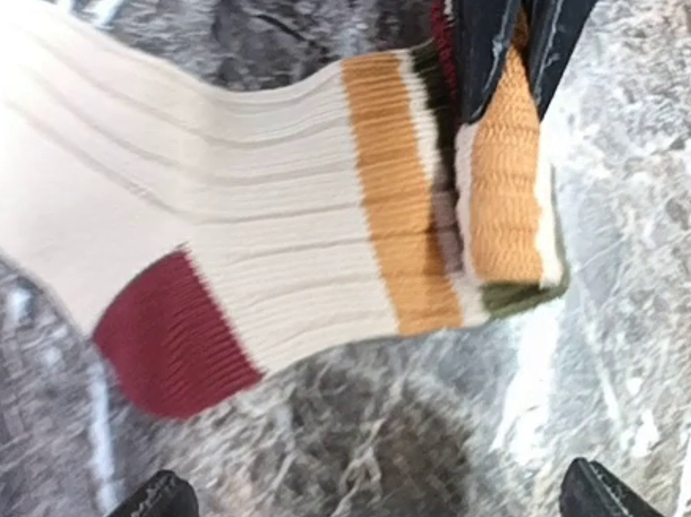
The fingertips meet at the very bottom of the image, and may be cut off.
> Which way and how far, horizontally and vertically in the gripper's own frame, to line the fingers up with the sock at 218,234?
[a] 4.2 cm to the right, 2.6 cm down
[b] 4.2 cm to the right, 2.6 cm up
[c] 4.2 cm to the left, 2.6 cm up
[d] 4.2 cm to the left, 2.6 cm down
c
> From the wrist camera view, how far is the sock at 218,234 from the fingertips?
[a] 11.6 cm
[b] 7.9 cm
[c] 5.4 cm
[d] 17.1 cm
b
